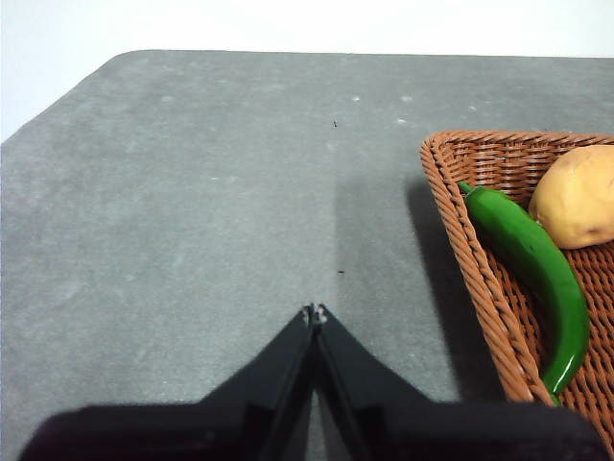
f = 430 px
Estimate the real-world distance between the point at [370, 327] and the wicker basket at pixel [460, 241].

That's roughly 76 mm.

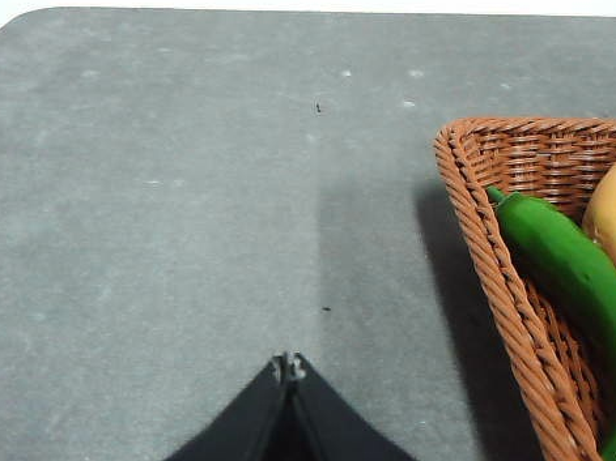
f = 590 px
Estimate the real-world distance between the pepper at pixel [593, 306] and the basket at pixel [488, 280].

That's roughly 63 mm.

